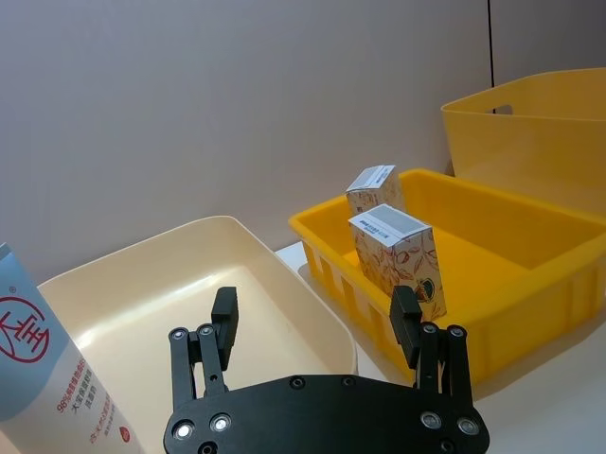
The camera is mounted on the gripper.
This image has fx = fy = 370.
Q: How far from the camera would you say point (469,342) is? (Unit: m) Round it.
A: 0.23
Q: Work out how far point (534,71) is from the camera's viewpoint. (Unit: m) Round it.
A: 0.59
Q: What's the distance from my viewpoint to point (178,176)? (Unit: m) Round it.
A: 0.44
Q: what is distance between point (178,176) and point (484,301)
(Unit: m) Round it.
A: 0.35
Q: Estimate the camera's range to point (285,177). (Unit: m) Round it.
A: 0.49
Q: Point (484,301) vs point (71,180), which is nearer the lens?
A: point (484,301)
